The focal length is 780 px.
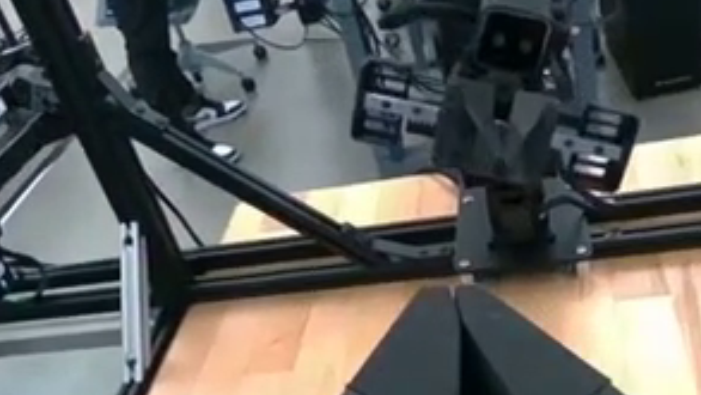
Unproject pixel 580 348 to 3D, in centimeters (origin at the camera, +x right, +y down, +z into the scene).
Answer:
(18.8, 12.3, 62.6)

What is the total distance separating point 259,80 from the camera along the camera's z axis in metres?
3.30

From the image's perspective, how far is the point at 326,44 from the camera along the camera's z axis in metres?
3.44

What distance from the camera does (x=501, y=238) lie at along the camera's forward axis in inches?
28.63

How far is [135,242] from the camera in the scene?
770 mm

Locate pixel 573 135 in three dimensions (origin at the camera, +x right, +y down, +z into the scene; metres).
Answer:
(0.154, -0.043, 0.529)

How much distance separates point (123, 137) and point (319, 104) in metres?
2.24

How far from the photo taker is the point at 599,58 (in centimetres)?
266.9

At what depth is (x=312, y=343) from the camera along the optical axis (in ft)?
2.35

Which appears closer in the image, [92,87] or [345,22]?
[92,87]

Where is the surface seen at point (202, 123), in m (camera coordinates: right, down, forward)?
(-0.568, -0.287, 3.021)

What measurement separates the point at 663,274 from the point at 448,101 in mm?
302

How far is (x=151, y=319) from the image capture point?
0.79 meters

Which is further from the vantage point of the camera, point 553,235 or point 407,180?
point 407,180

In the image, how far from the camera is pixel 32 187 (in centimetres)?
305.8

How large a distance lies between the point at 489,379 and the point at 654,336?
23.21 inches

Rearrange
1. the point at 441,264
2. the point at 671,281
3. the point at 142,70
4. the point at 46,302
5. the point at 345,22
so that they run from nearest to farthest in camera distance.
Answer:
1. the point at 671,281
2. the point at 441,264
3. the point at 46,302
4. the point at 345,22
5. the point at 142,70

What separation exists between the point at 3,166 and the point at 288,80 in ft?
7.75

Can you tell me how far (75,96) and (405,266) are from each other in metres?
0.34

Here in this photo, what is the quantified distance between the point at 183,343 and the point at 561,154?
42.5cm

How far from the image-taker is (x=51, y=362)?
2.17 metres

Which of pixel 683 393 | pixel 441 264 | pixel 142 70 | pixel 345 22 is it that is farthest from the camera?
pixel 142 70

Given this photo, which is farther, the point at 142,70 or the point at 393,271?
the point at 142,70
